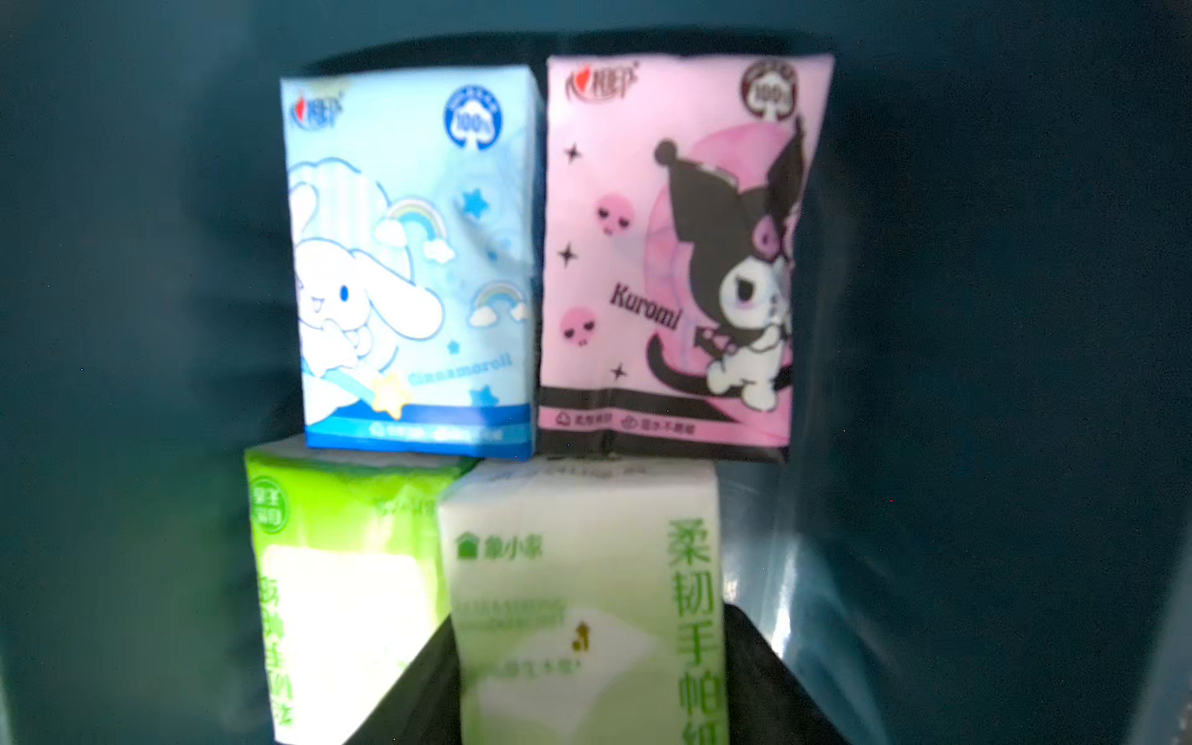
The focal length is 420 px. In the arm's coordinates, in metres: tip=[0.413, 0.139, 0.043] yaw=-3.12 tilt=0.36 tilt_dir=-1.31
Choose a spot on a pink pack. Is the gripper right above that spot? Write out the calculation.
Pink pack: at (672, 259)
Going straight down, the gripper lands at: (592, 621)
Offset right in the image ≈ 0.016 m
Offset up in the image ≈ 0.074 m
Image right, in the arm's axes = (cos(yaw), sin(yaw)) = (cos(-3.12), sin(-3.12)) = (-1.000, -0.022)
Image up, in the arm's axes = (-sin(yaw), cos(yaw)) = (0.022, -1.000)
Move = offset right × image right + offset up × image up = 0.016 × (-1.000, -0.022) + 0.074 × (0.022, -1.000) = (-0.014, -0.074) m
Target = tip + move = (0.413, 0.139) + (-0.014, -0.074) = (0.399, 0.065) m
Distance to move = √((-0.014)² + (-0.074)²) = 0.075 m
Lined up (within 0.02 m)? 0.075 ≥ 0.02, so no
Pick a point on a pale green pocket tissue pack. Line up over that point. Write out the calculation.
Pale green pocket tissue pack: at (582, 566)
Going straight down, the gripper lands at: (592, 621)
Offset right in the image ≈ 0.001 m
Offset up in the image ≈ 0.025 m
Image right, in the arm's axes = (cos(yaw), sin(yaw)) = (cos(-3.12), sin(-3.12)) = (-1.000, -0.022)
Image up, in the arm's axes = (-sin(yaw), cos(yaw)) = (0.022, -1.000)
Move = offset right × image right + offset up × image up = 0.001 × (-1.000, -0.022) + 0.025 × (0.022, -1.000) = (0.000, -0.025) m
Target = tip + move = (0.413, 0.139) + (0.000, -0.025) = (0.413, 0.114) m
Distance to move = √(0.000² + (-0.025)²) = 0.025 m
Lined up before the move (within 0.02 m)? 0.025 ≥ 0.02, so no
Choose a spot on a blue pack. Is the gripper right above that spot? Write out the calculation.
Blue pack: at (414, 259)
Going straight down, the gripper lands at: (592, 621)
Offset right in the image ≈ -0.035 m
Offset up in the image ≈ 0.075 m
Image right, in the arm's axes = (cos(yaw), sin(yaw)) = (cos(-3.12), sin(-3.12)) = (-1.000, -0.022)
Image up, in the arm's axes = (-sin(yaw), cos(yaw)) = (0.022, -1.000)
Move = offset right × image right + offset up × image up = -0.035 × (-1.000, -0.022) + 0.075 × (0.022, -1.000) = (0.037, -0.074) m
Target = tip + move = (0.413, 0.139) + (0.037, -0.074) = (0.450, 0.065) m
Distance to move = √(0.037² + (-0.074)²) = 0.083 m
Lined up (within 0.02 m)? 0.083 ≥ 0.02, so no
